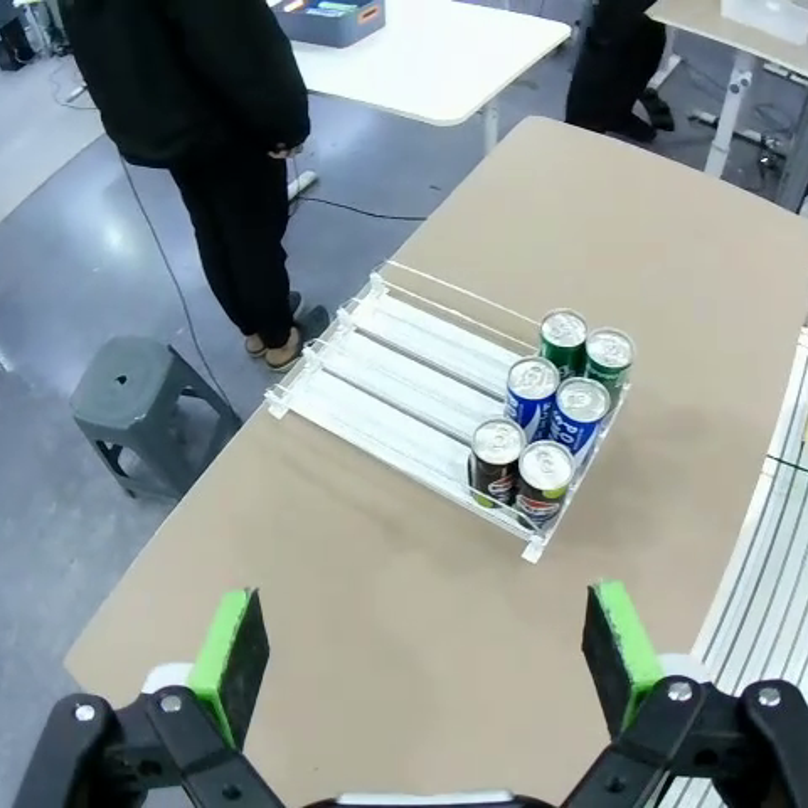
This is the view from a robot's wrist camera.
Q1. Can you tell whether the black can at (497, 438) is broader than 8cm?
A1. No

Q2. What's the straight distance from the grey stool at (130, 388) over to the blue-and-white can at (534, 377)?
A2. It's about 114.3cm.

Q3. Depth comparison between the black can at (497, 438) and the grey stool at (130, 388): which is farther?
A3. The grey stool, it's more distant.

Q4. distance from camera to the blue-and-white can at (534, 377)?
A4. I'd estimate 58.7cm.

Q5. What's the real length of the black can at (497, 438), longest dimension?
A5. Around 9.2cm, longest side.

